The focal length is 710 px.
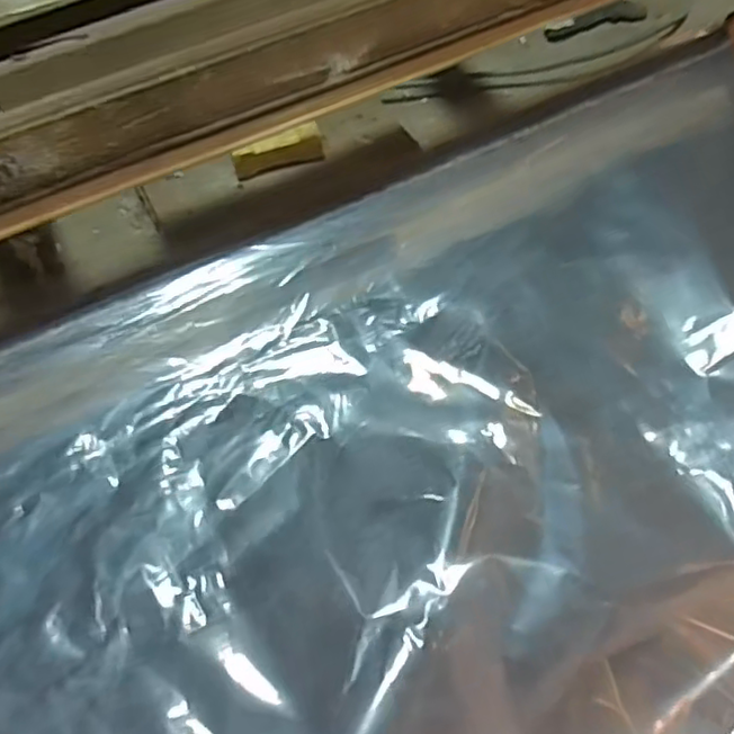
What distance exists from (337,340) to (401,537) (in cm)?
10.2

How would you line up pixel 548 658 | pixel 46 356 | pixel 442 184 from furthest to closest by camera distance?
pixel 442 184 → pixel 46 356 → pixel 548 658

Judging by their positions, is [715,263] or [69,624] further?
[715,263]

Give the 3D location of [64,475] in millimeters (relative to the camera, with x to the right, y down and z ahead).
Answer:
(-134, 48, 315)

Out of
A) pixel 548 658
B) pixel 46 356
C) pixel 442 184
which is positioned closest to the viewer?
pixel 548 658

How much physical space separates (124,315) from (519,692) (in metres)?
0.236

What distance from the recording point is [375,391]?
1.087 ft

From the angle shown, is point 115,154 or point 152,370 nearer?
point 115,154

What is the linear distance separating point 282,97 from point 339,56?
3.0cm

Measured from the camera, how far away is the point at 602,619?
0.266 m

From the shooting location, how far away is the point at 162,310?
1.119 ft

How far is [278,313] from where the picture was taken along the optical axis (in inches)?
13.76

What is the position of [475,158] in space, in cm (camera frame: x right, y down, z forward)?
(5.8, -11.1, 38.0)

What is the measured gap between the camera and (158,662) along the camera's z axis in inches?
10.93

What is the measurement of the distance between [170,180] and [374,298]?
132 millimetres

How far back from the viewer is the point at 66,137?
10.93 inches

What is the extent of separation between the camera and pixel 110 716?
268mm

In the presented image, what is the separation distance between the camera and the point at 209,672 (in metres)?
0.276

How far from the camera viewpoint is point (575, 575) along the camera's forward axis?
0.277 metres

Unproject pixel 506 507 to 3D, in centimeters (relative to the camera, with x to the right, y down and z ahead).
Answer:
(5.6, 5.7, 28.9)

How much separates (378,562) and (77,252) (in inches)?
9.46

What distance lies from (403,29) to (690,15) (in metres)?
0.269

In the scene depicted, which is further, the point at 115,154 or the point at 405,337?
the point at 405,337
